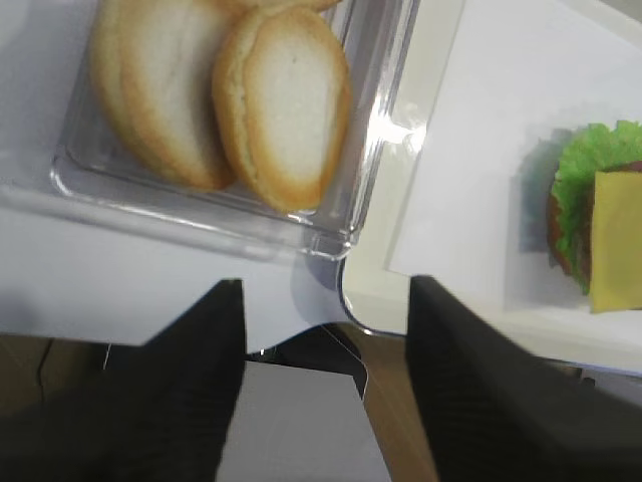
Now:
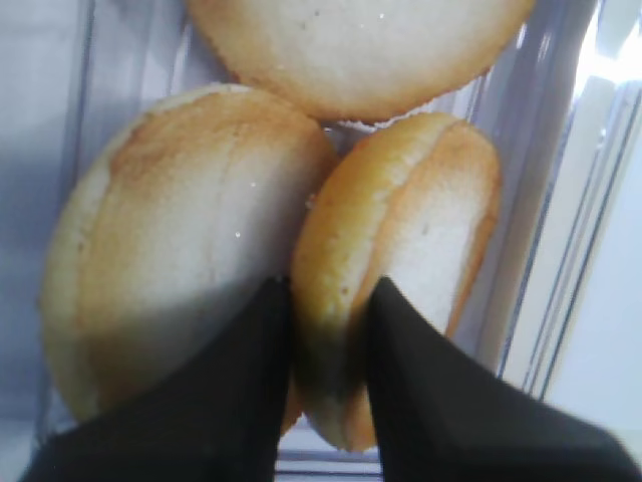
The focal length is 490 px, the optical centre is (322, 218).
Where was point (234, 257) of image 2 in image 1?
[191, 55]
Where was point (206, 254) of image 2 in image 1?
[177, 43]
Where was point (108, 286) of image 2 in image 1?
[130, 25]
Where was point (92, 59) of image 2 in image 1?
out of view
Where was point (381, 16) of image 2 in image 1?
out of view
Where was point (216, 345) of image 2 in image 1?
on the gripper
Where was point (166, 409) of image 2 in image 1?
on the gripper
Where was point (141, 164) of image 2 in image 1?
out of view
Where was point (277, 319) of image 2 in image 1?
on the gripper
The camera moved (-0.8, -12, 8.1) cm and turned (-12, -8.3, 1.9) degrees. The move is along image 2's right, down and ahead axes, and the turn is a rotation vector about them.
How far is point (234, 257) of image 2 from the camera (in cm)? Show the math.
Match in image 1: (191, 55)
Lens distortion: small
Corrected for the turn = (191, 55) rotated by (12, 8.3, -1.9) degrees = (249, -59)
Parallax in y = -59 − 257 = -316 px
Pixels from centre = -59 − 218 = -277 px
Depth = (focal length × move down − pixels from centre × move ahead) ÷ parallax = (490 × (-12) − (-277) × 8.1) ÷ (-316) = (-5880 − (-2243.7)) ÷ (-316) = -3636.3 ÷ (-316) = 11.5 cm
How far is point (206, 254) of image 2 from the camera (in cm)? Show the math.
Match in image 1: (177, 43)
Lens distortion: small
Corrected for the turn = (177, 43) rotated by (12, 8.3, -1.9) degrees = (233, -71)
Parallax in y = -71 − 254 = -325 px
Pixels from centre = -71 − 218 = -289 px
Depth = (focal length × move down − pixels from centre × move ahead) ÷ parallax = (490 × (-12) − (-289) × 8.1) ÷ (-325) = (-5880 − (-2340.9)) ÷ (-325) = -3539.1 ÷ (-325) = 10.9 cm
